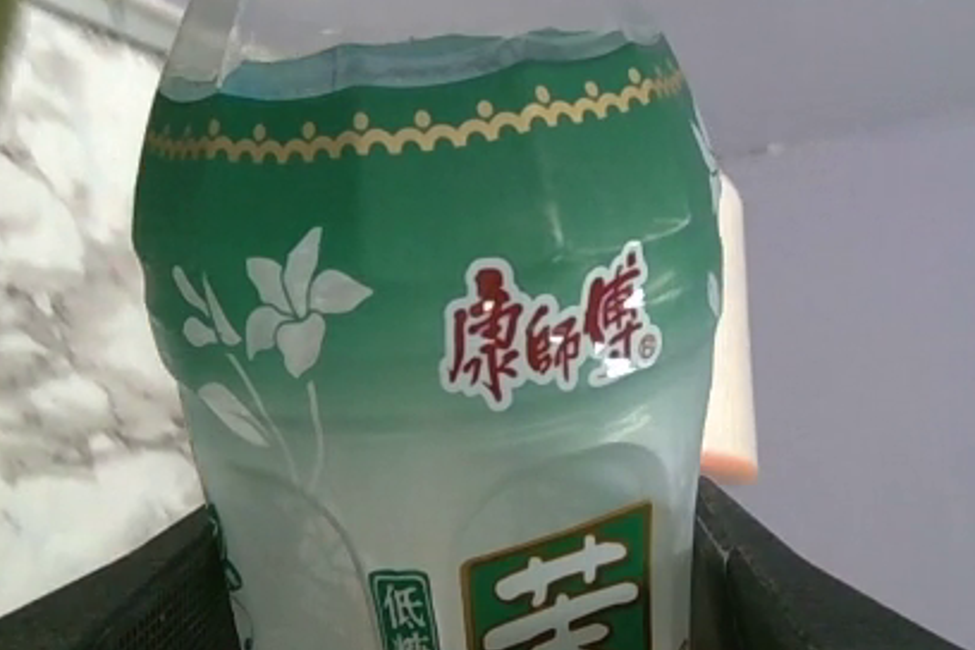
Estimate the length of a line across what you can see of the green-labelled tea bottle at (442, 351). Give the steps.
True size ~ 5.2 cm
Endpoints: (163, 351), (710, 351)
Size in the image = 710 - 163 = 547 px
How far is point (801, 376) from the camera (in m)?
0.861
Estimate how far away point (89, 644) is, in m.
0.085
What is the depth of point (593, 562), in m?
0.099
